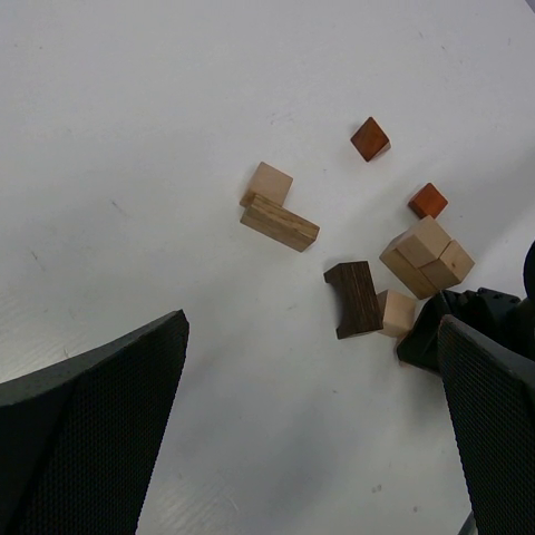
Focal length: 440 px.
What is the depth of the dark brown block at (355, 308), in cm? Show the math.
Physical size ≈ 5.9 cm
Endpoints: (345, 263), (361, 334)
Size in pixels = sqrt((361 - 345)^2 + (334 - 263)^2) = 73 px
Depth = focal length * physical size / size in pixels = 440 * 5.9 / 73 = 35.6 cm
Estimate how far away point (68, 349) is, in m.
0.283
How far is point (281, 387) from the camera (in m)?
0.338
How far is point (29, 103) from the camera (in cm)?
31.7
